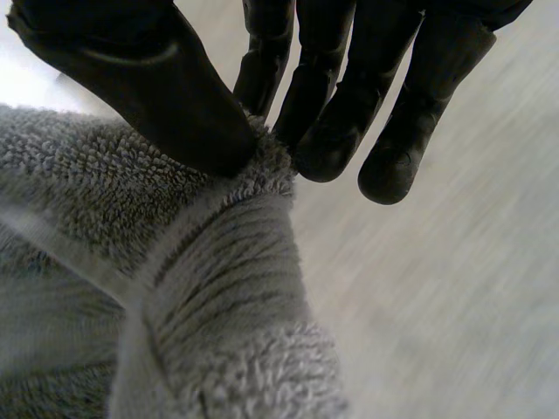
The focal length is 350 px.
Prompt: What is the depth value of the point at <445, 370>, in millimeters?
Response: 535 mm from the camera.

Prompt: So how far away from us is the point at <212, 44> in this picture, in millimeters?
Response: The depth is 721 mm.

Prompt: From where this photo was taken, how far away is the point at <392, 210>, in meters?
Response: That's 0.580 m.

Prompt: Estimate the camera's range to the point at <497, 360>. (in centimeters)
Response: Its depth is about 51.4 cm.

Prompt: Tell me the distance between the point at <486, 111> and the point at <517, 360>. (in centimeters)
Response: It's about 38.4 cm.

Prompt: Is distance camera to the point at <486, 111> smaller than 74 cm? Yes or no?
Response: Yes

